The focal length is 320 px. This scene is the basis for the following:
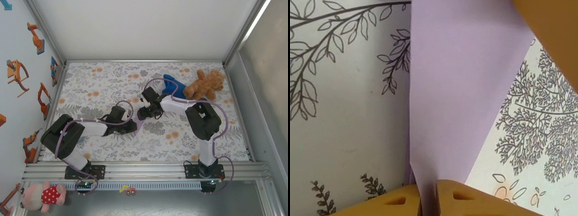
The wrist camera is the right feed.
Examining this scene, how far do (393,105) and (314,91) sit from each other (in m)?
0.02

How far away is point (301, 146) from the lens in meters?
0.07

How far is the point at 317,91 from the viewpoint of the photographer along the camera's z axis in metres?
0.07

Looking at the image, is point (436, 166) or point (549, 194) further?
point (549, 194)

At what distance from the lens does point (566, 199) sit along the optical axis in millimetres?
174

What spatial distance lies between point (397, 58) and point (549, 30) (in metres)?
0.04

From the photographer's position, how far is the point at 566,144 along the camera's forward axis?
0.16 metres

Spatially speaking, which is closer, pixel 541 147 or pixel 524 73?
pixel 524 73

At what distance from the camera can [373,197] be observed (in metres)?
0.09

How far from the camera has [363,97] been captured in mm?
78

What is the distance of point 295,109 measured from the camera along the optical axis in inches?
2.65

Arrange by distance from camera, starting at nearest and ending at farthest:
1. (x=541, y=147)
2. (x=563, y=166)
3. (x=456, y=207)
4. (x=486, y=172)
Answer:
(x=456, y=207) < (x=486, y=172) < (x=541, y=147) < (x=563, y=166)

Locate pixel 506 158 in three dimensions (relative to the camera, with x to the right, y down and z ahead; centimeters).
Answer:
(2.8, 1.9, 12.7)

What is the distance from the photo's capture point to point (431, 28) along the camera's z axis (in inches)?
3.18

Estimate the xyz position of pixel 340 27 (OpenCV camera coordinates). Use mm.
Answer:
(-21, -18, 70)

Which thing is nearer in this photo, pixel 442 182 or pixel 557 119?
pixel 442 182

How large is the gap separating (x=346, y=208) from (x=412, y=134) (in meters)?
0.03

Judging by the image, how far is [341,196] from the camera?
8.0 cm

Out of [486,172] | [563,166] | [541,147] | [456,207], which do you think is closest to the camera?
[456,207]

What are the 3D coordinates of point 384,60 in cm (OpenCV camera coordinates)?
(-1.3, -1.2, 8.0)

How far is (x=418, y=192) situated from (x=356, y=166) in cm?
1.7

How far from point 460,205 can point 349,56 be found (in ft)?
0.14

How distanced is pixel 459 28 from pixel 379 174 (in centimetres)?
4.4
